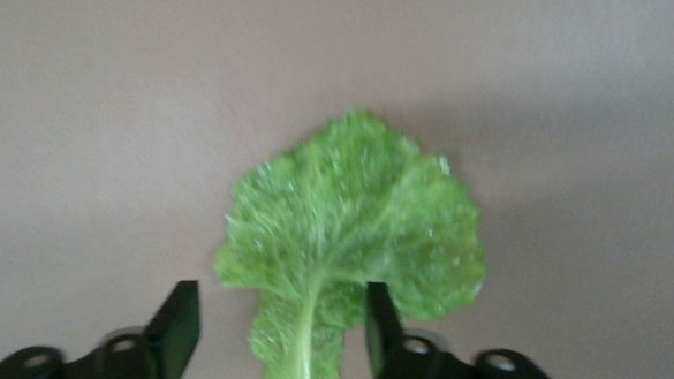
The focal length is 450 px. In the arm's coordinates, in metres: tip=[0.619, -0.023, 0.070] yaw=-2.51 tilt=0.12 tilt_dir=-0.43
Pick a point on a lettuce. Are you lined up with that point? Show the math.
Lettuce: pixel (345, 254)
Going straight down, the gripper lands at: (295, 275)
Gap right in the picture ~ 0.025 m
Gap up in the picture ~ 0.011 m
Picture right, in the arm's axes = (cos(yaw), sin(yaw)) = (cos(-2.51), sin(-2.51)) = (-0.807, -0.590)
Picture up, in the arm's axes = (-sin(yaw), cos(yaw)) = (0.590, -0.807)
Move = gap right * picture right + gap up * picture up = 0.025 * (-0.807, -0.590) + 0.011 * (0.590, -0.807) = (-0.014, -0.024) m
New position = tip + move = (0.619, -0.023) + (-0.014, -0.024) = (0.605, -0.047) m
Distance to move = sqrt((-0.014)**2 + (-0.024)**2) = 0.028 m
Lined up (within 0.02 m)? 0.028 >= 0.02, so no
